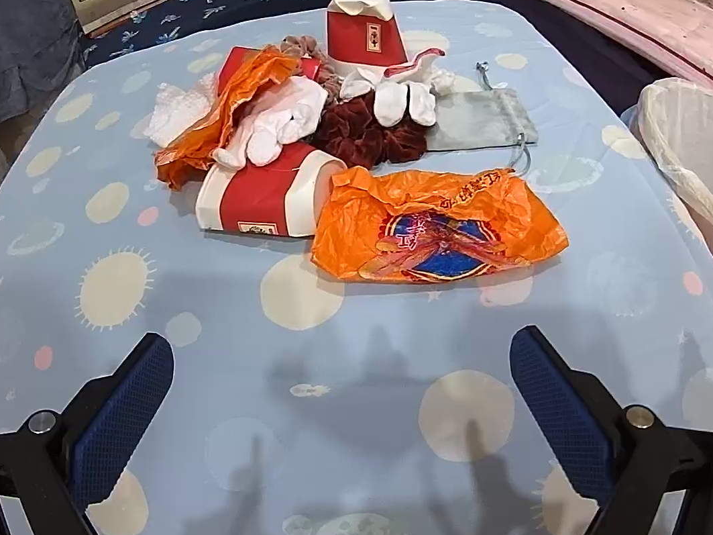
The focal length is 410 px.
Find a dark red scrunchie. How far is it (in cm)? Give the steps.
Position in the image: (364, 135)
Opposite edges: (325, 108), (415, 159)
Span in pixels = sqrt((415 - 325)^2 + (159 - 108)^2) = 103 px
Physical span ≈ 7.6 cm
Depth = focal length * physical span / span in pixels = 410 * 7.6 / 103 = 30.3 cm
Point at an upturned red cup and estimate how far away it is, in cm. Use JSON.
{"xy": [364, 34], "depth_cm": 35.5}
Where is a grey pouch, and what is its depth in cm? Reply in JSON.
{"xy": [478, 121], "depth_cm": 31.8}
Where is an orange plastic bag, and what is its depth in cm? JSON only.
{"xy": [438, 229], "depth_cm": 25.1}
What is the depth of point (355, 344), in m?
0.217
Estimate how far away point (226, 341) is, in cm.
22.4
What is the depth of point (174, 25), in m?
0.643
